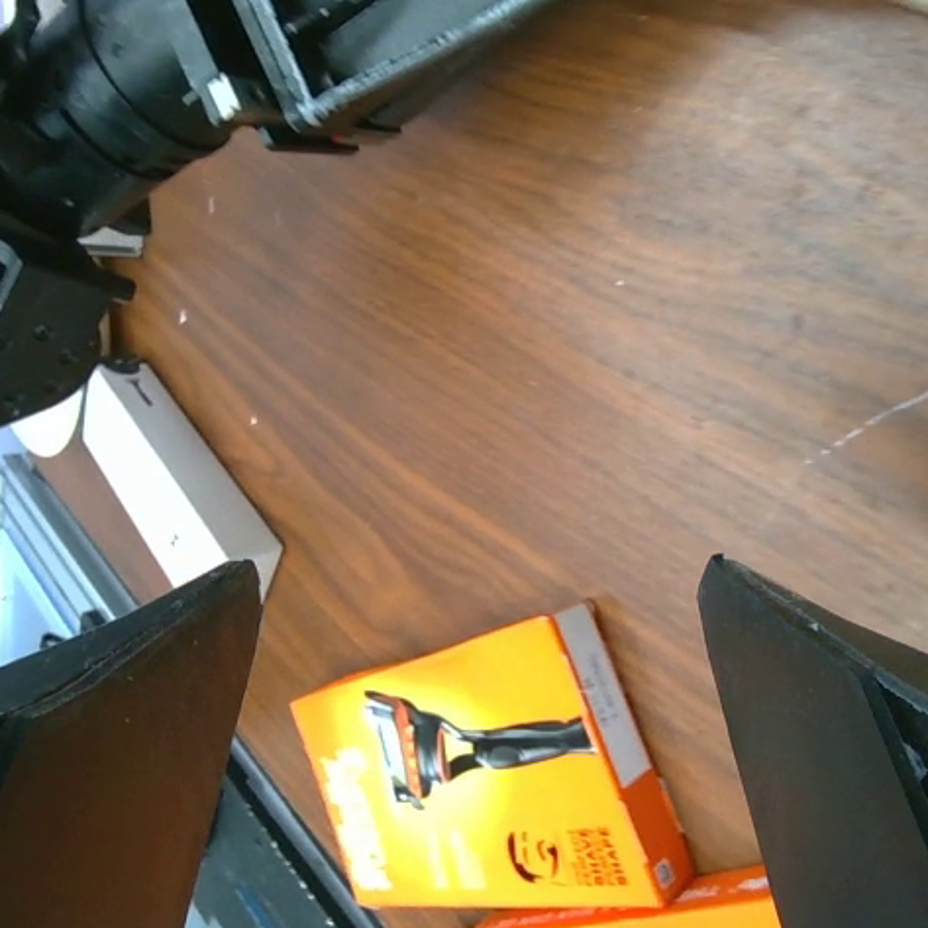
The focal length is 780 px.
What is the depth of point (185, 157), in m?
0.255
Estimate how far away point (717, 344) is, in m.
0.228
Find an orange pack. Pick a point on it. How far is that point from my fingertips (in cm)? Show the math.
Where the fingertips would meet: at (477, 576), depth ≈ 14.9 cm
Orange pack: at (489, 779), depth ≈ 28.9 cm
Forward = object depth - fingertip depth = 28.9 - 14.9 = 14.0 cm
Right of the fingertips ≈ 0.3 cm
Down from the fingertips ≈ 9.3 cm
Straight-line distance = √(forward² + right² + down²) = √(14.0² + 0.3² + 9.3²) = 16.8 cm
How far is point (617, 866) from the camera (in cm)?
25.2
